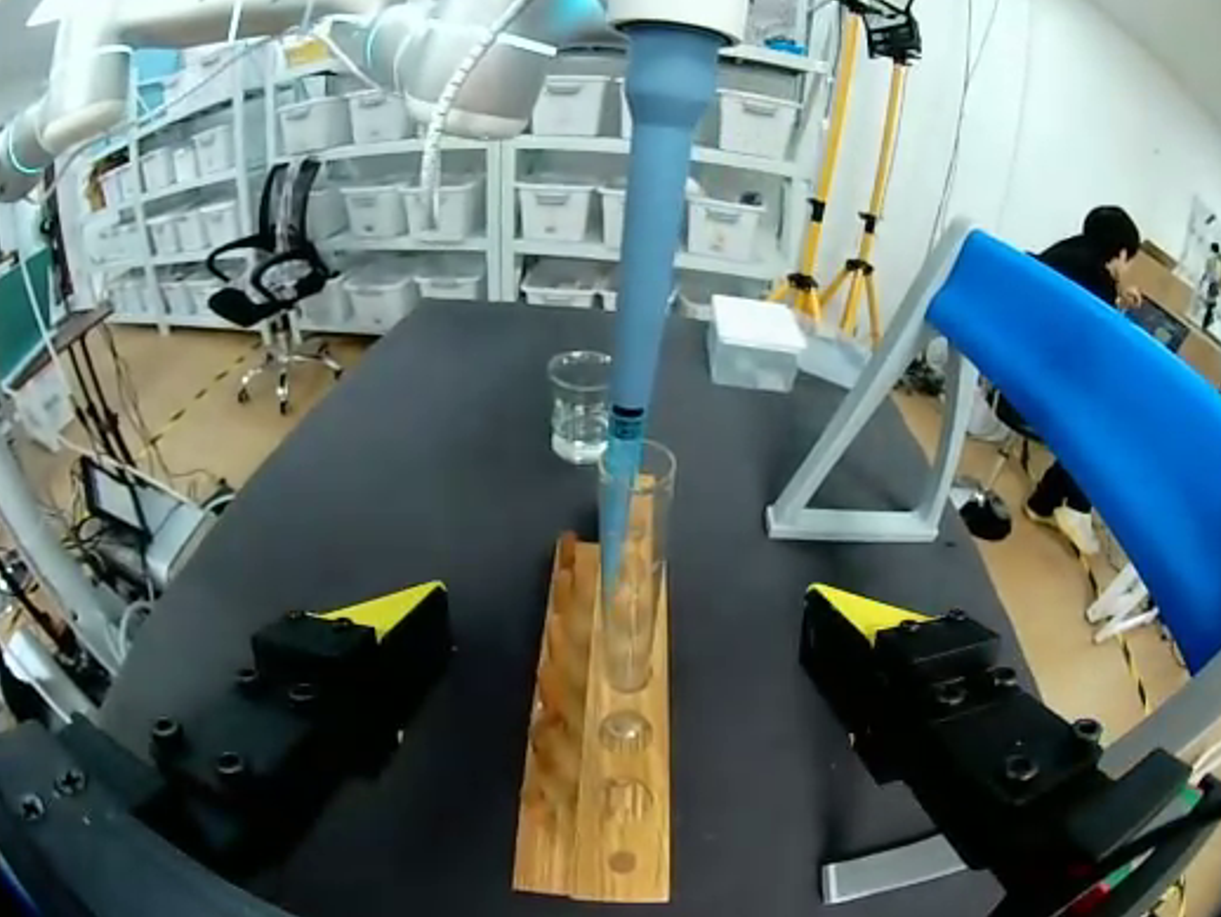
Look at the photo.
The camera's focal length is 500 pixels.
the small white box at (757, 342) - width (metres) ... 0.113
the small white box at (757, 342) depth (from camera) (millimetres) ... 550
